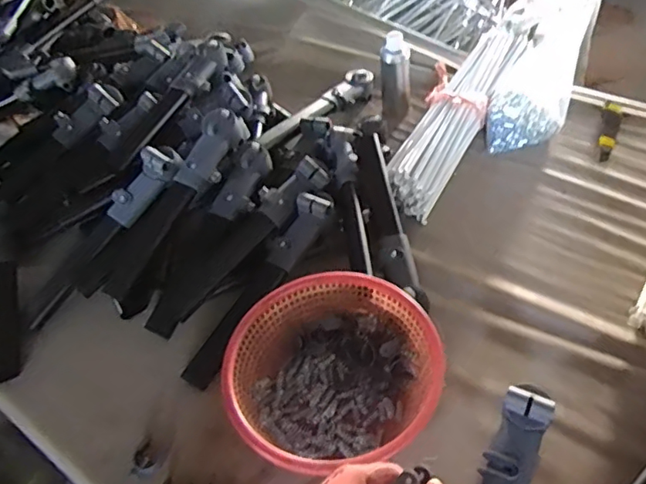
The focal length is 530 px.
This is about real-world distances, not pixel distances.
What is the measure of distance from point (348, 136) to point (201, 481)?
66.5cm

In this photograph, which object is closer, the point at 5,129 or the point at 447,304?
the point at 447,304

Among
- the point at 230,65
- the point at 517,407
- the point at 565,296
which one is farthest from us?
the point at 230,65

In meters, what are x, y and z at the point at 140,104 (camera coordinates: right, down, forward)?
(-0.382, -0.289, 1.144)

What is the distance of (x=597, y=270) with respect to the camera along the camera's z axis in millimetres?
901

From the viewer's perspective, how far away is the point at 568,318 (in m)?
0.85

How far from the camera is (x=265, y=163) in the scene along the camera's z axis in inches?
39.78

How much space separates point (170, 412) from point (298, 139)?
59.5 centimetres

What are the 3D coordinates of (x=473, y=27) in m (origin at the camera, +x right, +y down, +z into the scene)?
(0.568, -0.811, 1.973)

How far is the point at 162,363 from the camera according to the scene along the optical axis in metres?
0.87

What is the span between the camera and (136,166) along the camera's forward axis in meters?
1.03

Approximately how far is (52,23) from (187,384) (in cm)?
123.6

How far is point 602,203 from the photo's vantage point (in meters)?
1.00

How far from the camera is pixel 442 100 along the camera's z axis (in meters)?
1.15

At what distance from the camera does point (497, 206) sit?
1.04 metres

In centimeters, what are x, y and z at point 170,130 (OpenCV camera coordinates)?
(-31.4, -23.0, 112.0)

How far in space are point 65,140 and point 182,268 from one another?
462 millimetres

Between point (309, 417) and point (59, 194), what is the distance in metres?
0.68

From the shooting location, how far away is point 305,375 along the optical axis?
0.82 m

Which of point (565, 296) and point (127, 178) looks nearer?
point (565, 296)

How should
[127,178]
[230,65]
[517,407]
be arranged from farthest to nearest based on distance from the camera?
[230,65]
[127,178]
[517,407]

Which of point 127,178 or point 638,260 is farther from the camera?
point 127,178

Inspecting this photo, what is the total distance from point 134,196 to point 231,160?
186 millimetres
